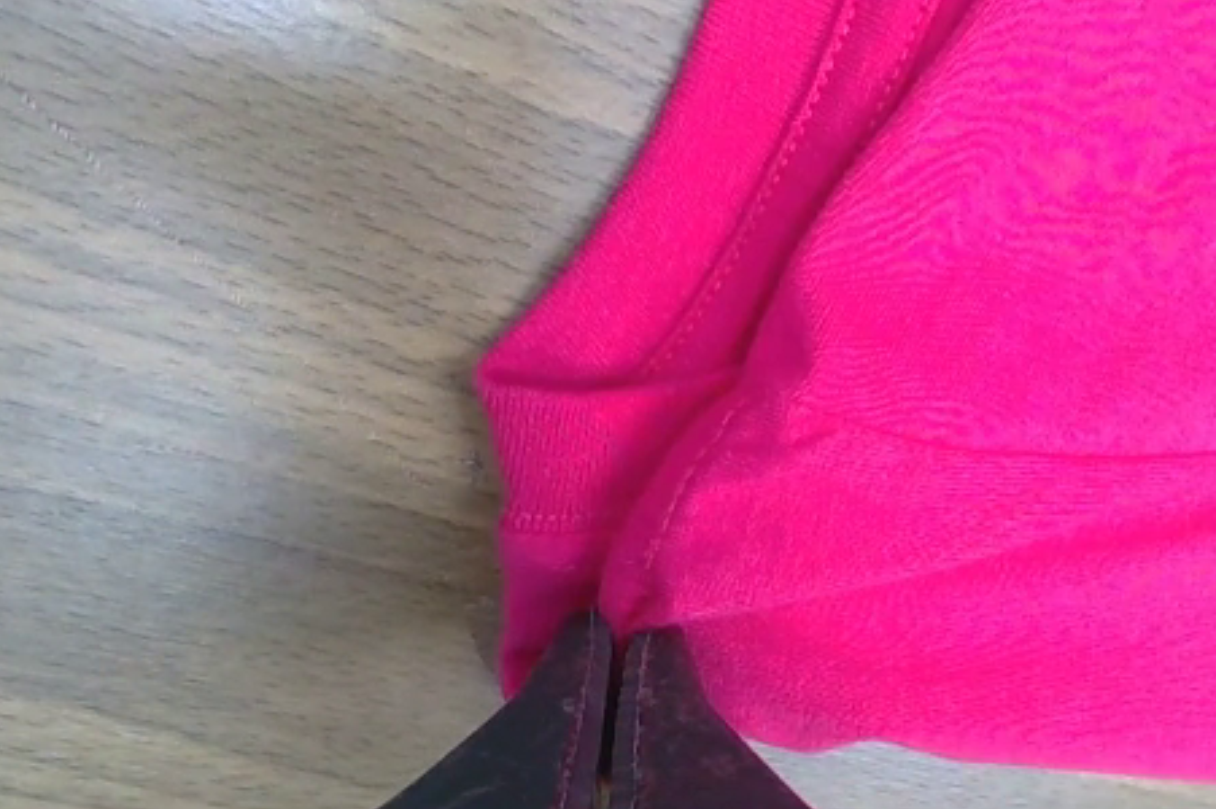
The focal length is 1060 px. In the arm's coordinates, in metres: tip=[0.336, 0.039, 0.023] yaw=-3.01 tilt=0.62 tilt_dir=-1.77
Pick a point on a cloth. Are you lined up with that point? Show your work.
Cloth: pixel (1023, 362)
Going straight down, the gripper lands at: (616, 612)
Error right in the image ≈ 0.062 m
Error up in the image ≈ 0.035 m
Image right, in the arm's axes = (cos(yaw), sin(yaw)) = (cos(-3.01), sin(-3.01)) = (-0.991, -0.131)
Image up, in the arm's axes = (-sin(yaw), cos(yaw)) = (0.131, -0.991)
Move = error right × image right + error up × image up = 0.062 × (-0.991, -0.131) + 0.035 × (0.131, -0.991) = (-0.057, -0.043) m
New position = tip + move = (0.336, 0.039) + (-0.057, -0.043) = (0.279, -0.004) m
Distance to move = √((-0.057)² + (-0.043)²) = 0.071 m
Lined up (within 0.02 m)? 0.071 ≥ 0.02, so no
